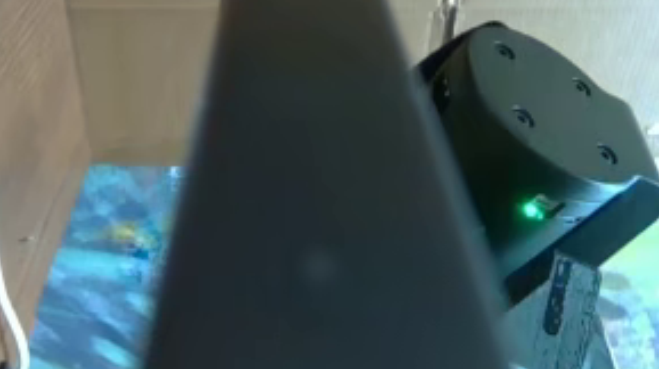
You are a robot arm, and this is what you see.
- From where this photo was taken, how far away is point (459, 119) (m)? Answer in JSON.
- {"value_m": 0.193}
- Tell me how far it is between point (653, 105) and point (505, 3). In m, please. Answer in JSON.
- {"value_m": 0.242}
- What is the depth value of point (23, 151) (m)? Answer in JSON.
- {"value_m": 0.676}
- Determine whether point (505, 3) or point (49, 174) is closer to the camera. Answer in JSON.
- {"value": "point (49, 174)"}
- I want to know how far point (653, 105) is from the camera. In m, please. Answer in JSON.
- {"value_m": 0.963}
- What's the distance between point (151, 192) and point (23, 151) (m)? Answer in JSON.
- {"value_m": 0.326}
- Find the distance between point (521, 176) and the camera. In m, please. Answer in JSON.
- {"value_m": 0.189}
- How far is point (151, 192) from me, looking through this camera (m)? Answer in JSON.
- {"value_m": 0.996}
